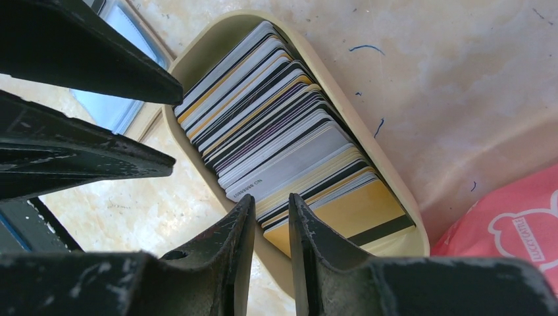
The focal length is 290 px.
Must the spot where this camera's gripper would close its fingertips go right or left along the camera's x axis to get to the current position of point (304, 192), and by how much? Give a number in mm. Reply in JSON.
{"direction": "right", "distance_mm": 20}

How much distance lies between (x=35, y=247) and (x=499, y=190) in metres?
0.486

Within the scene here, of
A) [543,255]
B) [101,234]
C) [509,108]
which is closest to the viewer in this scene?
[543,255]

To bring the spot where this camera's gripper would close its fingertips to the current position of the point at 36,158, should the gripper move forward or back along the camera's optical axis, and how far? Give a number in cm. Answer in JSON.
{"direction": "back", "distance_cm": 6.0}

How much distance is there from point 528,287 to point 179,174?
247 millimetres

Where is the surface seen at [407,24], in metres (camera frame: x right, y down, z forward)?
(0.074, -0.078, 0.163)

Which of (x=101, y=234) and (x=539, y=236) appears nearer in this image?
(x=539, y=236)

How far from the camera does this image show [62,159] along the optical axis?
0.094 metres

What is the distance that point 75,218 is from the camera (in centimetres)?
31.8

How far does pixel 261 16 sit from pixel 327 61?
0.055 m

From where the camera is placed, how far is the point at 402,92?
174mm

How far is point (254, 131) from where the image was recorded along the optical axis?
17.0cm

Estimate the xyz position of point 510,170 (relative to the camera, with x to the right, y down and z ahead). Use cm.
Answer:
(13.6, 0.6, 16.5)

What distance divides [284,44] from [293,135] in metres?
0.050

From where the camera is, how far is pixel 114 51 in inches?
4.15

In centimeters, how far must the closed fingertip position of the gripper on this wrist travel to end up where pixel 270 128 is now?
4.3

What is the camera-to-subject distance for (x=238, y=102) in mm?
168

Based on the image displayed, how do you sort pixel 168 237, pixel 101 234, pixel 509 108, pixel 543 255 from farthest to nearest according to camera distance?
pixel 101 234 → pixel 168 237 → pixel 509 108 → pixel 543 255

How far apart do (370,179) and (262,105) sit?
0.244 ft

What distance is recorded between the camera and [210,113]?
17.7cm

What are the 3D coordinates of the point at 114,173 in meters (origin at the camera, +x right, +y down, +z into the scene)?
(-0.064, 0.005, 0.109)

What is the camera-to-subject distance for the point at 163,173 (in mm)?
117

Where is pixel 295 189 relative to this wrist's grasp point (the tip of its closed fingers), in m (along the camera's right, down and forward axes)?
(0.014, -0.001, 0.033)

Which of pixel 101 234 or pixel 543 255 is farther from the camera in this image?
pixel 101 234

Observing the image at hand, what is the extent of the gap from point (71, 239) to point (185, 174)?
20.3cm

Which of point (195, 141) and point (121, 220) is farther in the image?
point (121, 220)

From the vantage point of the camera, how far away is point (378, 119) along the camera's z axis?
18.3 cm
